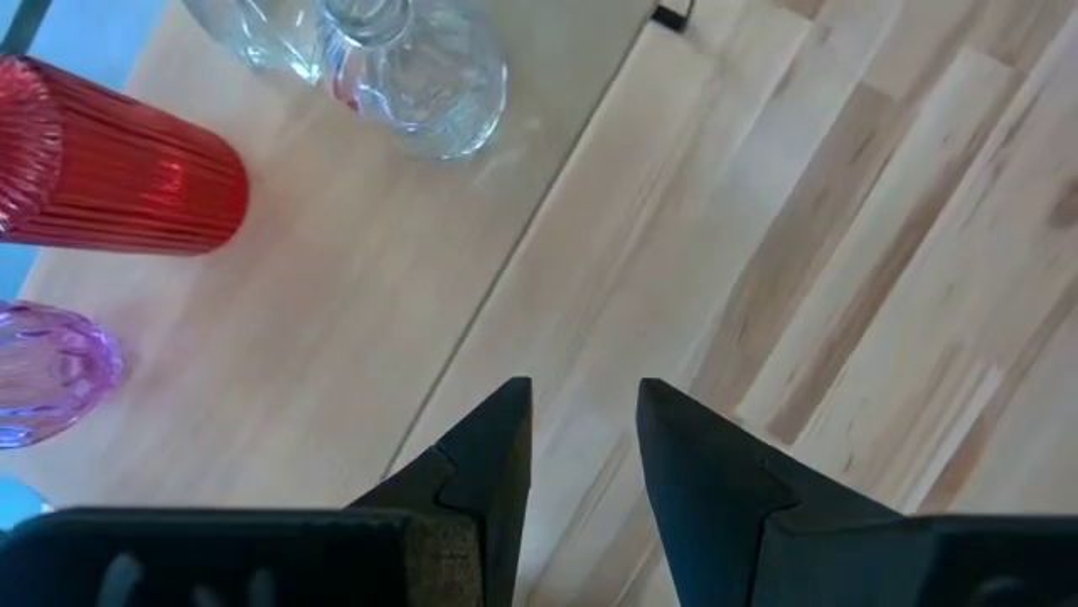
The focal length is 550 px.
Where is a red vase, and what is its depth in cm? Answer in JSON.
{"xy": [122, 179], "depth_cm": 18.1}
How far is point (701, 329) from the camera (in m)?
0.37
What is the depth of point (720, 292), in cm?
36.6
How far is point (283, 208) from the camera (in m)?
0.24
